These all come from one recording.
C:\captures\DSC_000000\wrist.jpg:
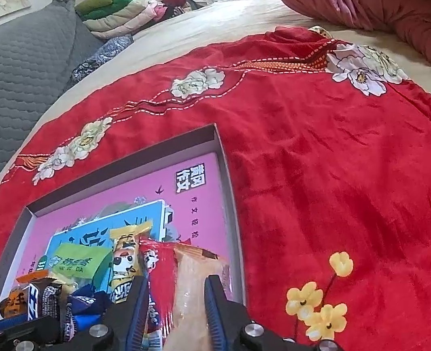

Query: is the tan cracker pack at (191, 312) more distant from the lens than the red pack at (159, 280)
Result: no
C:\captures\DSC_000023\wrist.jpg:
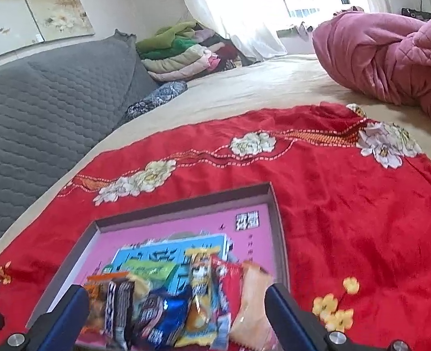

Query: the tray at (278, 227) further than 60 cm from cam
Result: no
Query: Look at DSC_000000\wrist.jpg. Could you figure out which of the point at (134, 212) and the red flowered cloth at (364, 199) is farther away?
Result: the point at (134, 212)
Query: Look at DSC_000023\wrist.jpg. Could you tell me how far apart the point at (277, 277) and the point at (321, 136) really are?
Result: 31.1 cm
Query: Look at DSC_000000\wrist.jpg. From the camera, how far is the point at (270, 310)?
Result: 13.2 cm
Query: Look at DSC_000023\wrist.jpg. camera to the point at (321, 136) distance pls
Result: 43.9 cm
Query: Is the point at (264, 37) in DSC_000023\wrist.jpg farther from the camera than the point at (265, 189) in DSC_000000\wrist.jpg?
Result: yes
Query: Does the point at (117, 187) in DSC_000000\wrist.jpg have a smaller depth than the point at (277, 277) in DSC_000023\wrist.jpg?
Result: no
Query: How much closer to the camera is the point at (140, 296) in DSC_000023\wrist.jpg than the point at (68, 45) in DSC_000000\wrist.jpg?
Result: 91.2 cm
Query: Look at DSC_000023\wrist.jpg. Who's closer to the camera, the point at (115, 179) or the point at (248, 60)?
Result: the point at (115, 179)
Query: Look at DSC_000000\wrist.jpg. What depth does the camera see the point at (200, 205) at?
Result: 21.2 cm
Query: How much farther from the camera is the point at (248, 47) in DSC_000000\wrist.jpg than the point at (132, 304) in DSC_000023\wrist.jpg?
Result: 19.0 cm
